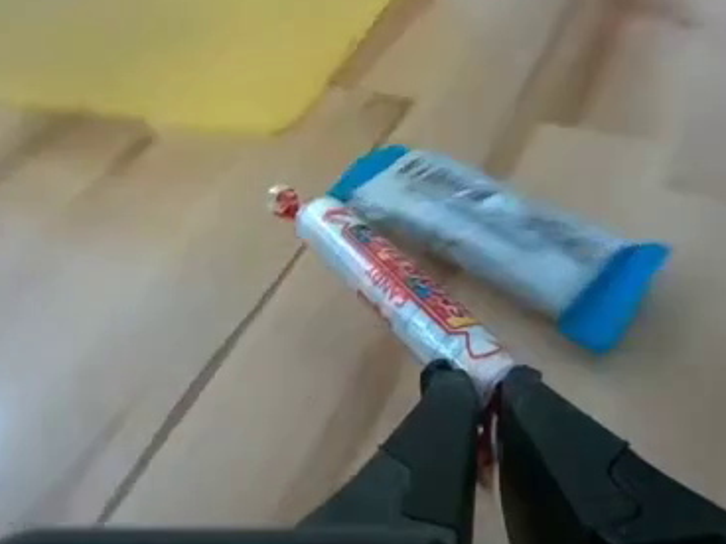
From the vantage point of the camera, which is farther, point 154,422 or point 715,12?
point 715,12

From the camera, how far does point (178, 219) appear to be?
199mm

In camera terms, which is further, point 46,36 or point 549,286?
point 46,36

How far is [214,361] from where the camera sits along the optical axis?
16.1 cm

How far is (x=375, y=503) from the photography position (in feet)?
0.203

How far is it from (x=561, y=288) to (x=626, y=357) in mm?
22

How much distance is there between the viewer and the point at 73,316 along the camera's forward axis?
0.590 ft

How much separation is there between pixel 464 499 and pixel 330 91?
191 millimetres

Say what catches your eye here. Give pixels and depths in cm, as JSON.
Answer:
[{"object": "thin red-and-white stick candy", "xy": [381, 280], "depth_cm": 12.2}]

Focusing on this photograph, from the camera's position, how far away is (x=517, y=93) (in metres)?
0.214

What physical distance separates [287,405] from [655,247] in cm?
9.5

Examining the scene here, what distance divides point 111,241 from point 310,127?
7.3cm

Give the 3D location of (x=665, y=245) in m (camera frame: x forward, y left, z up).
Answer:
(0.148, -0.073, 0.006)

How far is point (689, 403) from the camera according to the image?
13.0 centimetres

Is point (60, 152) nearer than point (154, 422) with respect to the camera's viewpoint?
No

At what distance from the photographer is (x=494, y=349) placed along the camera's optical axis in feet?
0.347

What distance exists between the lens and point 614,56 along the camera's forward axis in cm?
21.9

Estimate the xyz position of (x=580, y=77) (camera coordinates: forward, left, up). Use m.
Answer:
(0.214, -0.075, 0.067)
